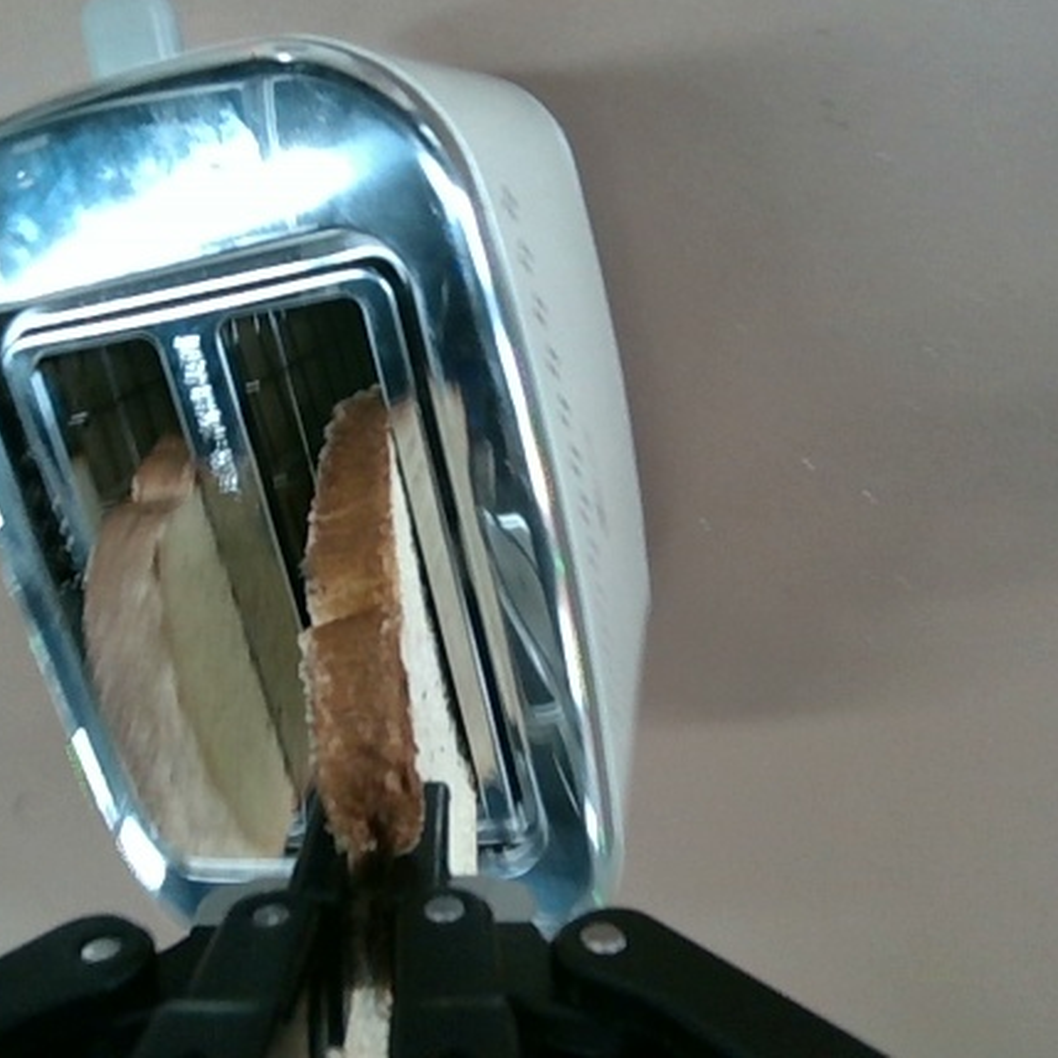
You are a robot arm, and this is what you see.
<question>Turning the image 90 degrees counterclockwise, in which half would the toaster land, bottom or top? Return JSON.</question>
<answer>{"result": "bottom"}</answer>
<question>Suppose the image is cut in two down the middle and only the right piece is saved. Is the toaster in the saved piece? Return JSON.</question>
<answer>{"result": "no"}</answer>
